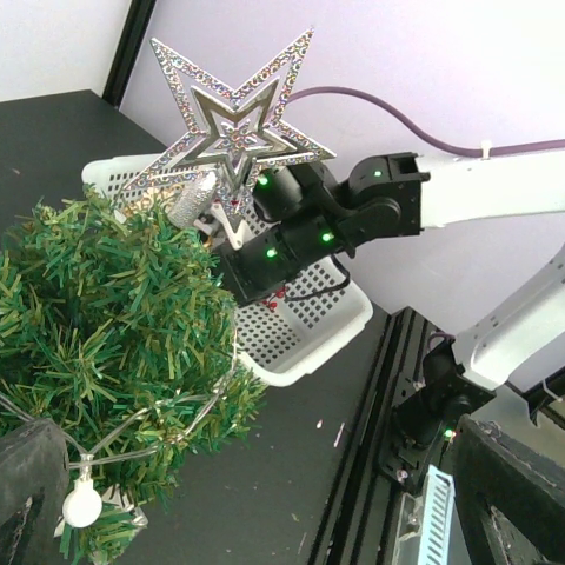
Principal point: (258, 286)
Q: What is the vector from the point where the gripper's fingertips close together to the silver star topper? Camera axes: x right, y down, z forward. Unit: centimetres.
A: (-0.9, -9.2, 8.6)
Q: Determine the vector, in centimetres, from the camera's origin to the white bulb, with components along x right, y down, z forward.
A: (-7.0, 8.7, 18.2)
